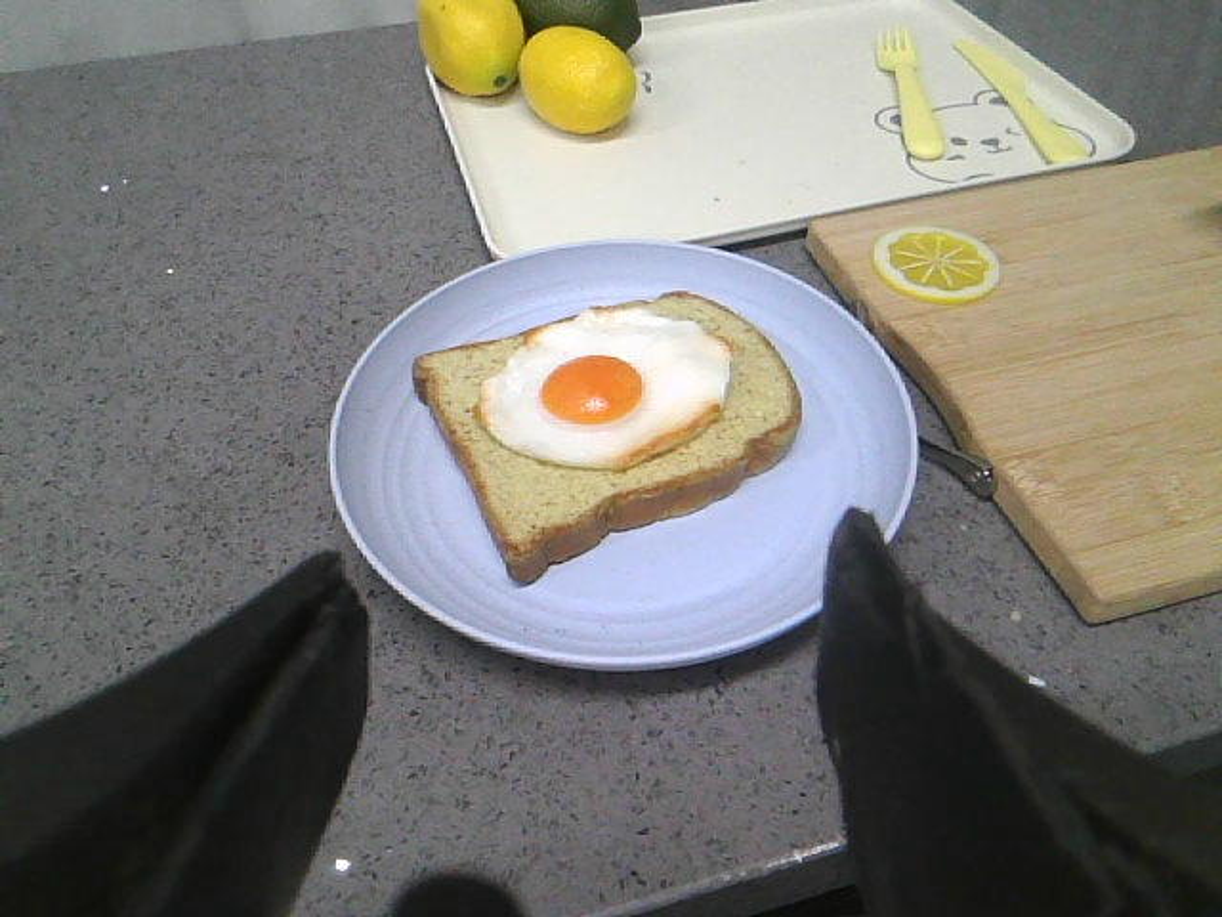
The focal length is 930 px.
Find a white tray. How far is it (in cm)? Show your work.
Position in the image: (757, 132)
Edges: (464, 179), (1029, 56)
Apparent span = √((1029 − 464)² + (179 − 56)²) = 578 px
Real span ≈ 37.9 cm
Depth = focal length × real span ÷ apparent span = 930 × 37.9 ÷ 578 = 61.0 cm
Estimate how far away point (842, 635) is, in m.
0.106
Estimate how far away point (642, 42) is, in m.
0.668
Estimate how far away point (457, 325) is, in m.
0.422
